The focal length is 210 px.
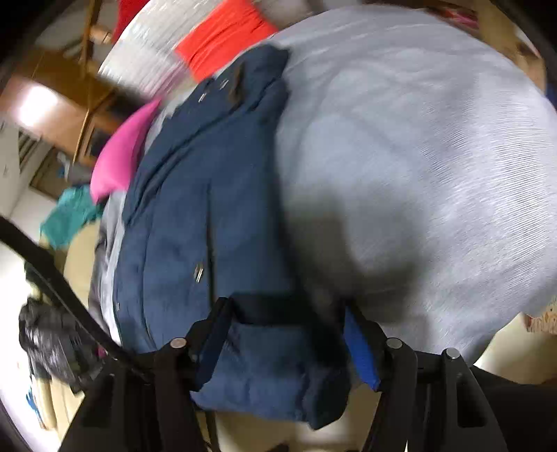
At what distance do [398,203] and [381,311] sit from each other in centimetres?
6.0

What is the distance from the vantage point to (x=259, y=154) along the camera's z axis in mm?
151

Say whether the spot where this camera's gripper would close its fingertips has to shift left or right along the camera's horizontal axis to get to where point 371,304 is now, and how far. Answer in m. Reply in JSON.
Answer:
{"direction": "right", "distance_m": 0.048}

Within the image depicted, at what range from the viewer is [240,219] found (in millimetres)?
143

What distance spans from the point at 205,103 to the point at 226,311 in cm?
27.7

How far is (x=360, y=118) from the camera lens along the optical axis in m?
0.122

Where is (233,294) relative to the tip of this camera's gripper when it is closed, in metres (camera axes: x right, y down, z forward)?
(-0.033, -0.004, 0.003)

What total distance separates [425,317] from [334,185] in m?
0.093

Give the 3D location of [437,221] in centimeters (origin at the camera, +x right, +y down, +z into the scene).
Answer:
(7.9, -1.2, 8.8)

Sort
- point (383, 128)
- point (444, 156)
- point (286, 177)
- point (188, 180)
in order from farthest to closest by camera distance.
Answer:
1. point (188, 180)
2. point (286, 177)
3. point (383, 128)
4. point (444, 156)

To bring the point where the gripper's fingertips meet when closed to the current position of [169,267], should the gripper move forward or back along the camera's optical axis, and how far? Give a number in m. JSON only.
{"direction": "forward", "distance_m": 0.058}

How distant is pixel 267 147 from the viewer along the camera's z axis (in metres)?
0.154

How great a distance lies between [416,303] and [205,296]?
5.37 inches

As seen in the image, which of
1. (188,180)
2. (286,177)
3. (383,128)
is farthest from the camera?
(188,180)

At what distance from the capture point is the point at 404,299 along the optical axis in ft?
0.312

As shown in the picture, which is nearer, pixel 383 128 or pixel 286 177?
pixel 383 128

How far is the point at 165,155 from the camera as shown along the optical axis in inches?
10.68

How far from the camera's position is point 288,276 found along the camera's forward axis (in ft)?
0.395

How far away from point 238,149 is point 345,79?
4.46 inches

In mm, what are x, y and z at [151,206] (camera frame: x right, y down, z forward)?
(-219, -64, 307)

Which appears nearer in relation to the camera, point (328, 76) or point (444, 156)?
point (444, 156)

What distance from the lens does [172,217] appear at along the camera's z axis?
20.8 centimetres

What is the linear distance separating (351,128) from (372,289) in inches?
4.13

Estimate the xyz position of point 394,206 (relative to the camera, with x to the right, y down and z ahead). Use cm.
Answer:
(6.1, -2.1, 10.4)

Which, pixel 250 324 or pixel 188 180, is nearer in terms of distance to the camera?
pixel 250 324

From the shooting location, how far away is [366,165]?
4.55 inches

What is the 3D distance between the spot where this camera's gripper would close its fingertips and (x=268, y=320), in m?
0.015
